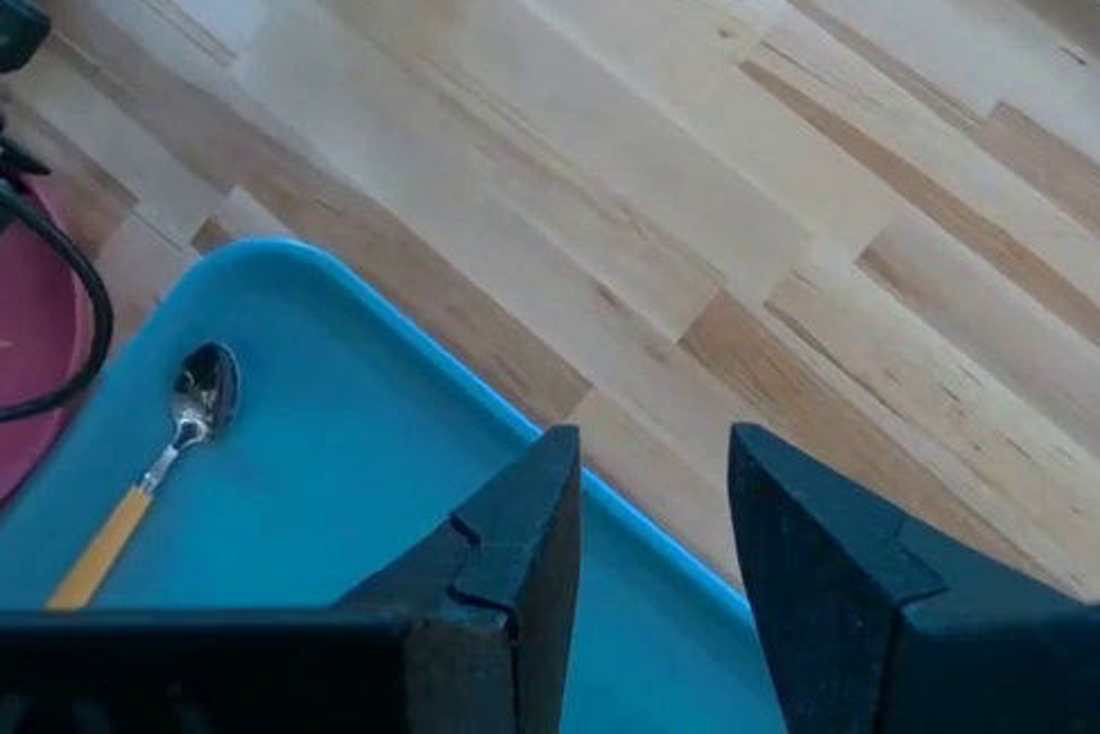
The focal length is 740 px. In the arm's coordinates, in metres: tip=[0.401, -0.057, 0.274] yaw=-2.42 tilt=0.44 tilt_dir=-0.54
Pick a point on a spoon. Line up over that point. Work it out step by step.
Spoon: at (204, 386)
Spot straight below the gripper: (693, 395)
Error right in the picture ≈ -0.256 m
Error up in the picture ≈ 0.004 m
Picture right, in the arm's axes = (cos(yaw), sin(yaw)) = (cos(-2.42), sin(-2.42)) = (-0.751, -0.661)
Picture up, in the arm's axes = (-sin(yaw), cos(yaw)) = (0.661, -0.751)
Move = error right * picture right + error up * picture up = -0.256 * (-0.751, -0.661) + 0.004 * (0.661, -0.751) = (0.195, 0.166) m
Goal = tip + move = (0.401, -0.057) + (0.195, 0.166) = (0.596, 0.109) m
Length of the move = sqrt(0.195^2 + 0.166^2) = 0.256 m
Lined up to begin with (within 0.02 m)? 0.256 >= 0.02, so no
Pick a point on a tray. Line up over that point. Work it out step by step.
Tray: at (286, 515)
Spot straight below the gripper: (693, 395)
Error right in the picture ≈ -0.222 m
Error up in the picture ≈ -0.067 m
Picture right, in the arm's axes = (cos(yaw), sin(yaw)) = (cos(-2.42), sin(-2.42)) = (-0.751, -0.661)
Picture up, in the arm's axes = (-sin(yaw), cos(yaw)) = (0.661, -0.751)
Move = error right * picture right + error up * picture up = -0.222 * (-0.751, -0.661) + (-0.067) * (0.661, -0.751) = (0.122, 0.197) m
Goal = tip + move = (0.401, -0.057) + (0.122, 0.197) = (0.523, 0.140) m
Length of the move = sqrt(0.122^2 + 0.197^2) = 0.232 m
Lined up to begin with (within 0.02 m)? 0.232 >= 0.02, so no
